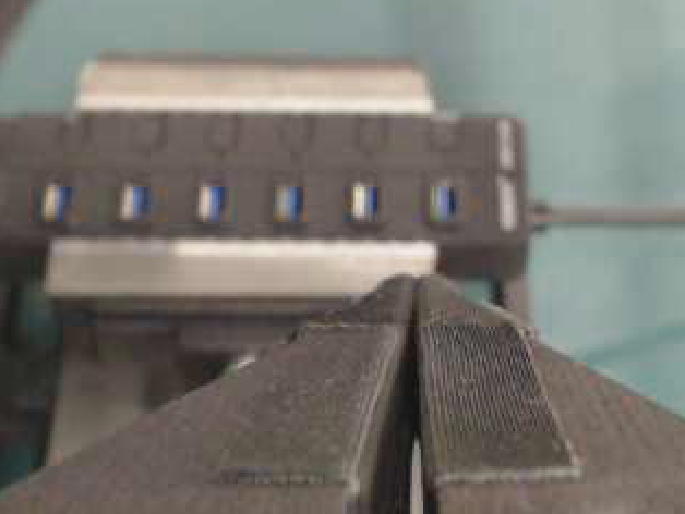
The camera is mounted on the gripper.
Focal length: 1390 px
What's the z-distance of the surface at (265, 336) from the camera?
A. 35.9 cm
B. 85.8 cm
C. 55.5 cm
A. 35.9 cm
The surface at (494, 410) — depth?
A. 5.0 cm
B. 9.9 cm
B. 9.9 cm
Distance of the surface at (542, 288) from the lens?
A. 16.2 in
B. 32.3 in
A. 16.2 in
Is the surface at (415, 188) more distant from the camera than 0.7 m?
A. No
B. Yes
A. No
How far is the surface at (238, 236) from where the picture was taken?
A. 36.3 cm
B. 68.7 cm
A. 36.3 cm
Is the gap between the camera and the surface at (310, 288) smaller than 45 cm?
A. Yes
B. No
A. Yes
